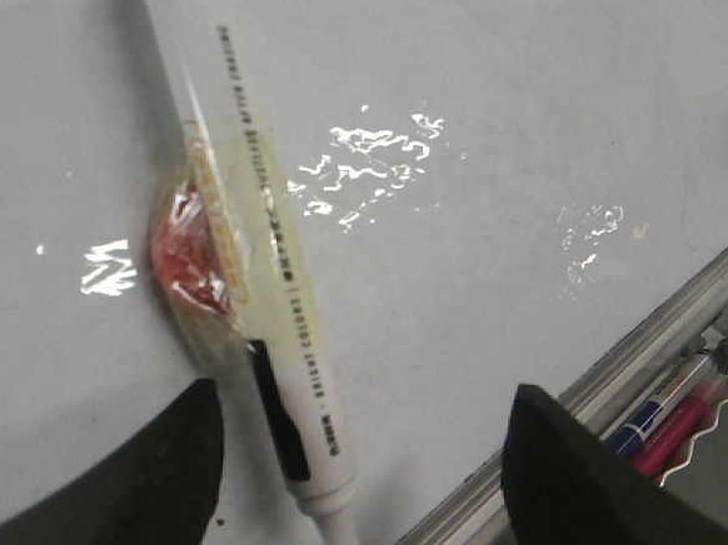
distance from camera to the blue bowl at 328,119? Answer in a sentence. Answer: I can't answer that: there isn't a blue bowl in the photo.
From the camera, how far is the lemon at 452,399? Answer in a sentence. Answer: I can't spot any lemon.
